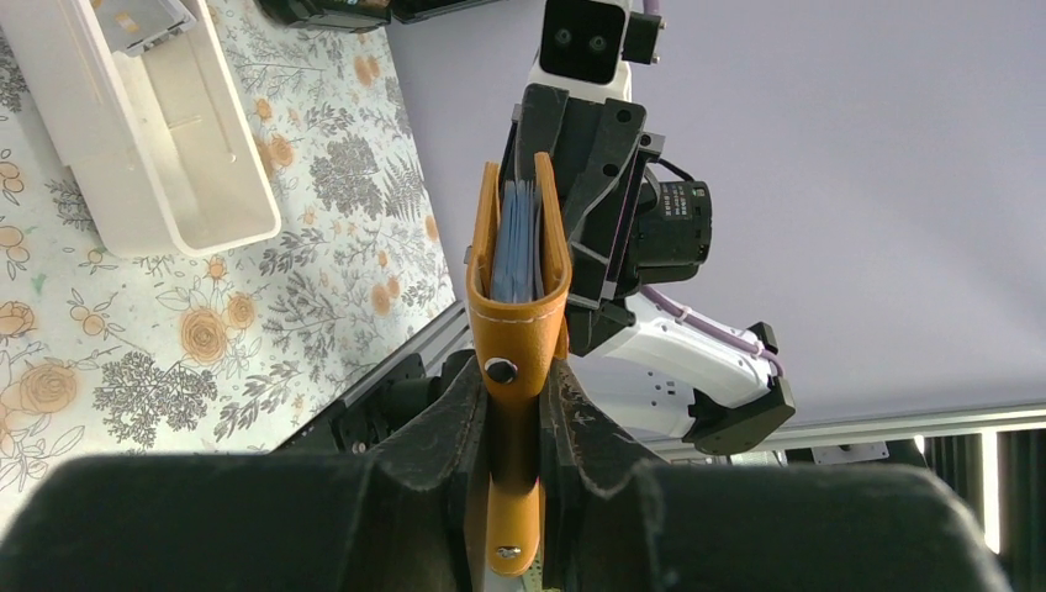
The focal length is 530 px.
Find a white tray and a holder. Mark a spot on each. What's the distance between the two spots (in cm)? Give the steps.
White tray: at (234, 223), depth ≈ 38.2 cm
Holder: at (519, 264), depth ≈ 11.4 cm
Gap in the image plane ≈ 21.5 cm
Depth gap = 38.2 − 11.4 = 26.8 cm
Straight-line distance = √(gap in the image plane² + depth gap²) = √(21.5² + 26.8²) = 34.4 cm
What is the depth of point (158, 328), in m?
0.349
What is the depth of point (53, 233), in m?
0.297
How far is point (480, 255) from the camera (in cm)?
11.2
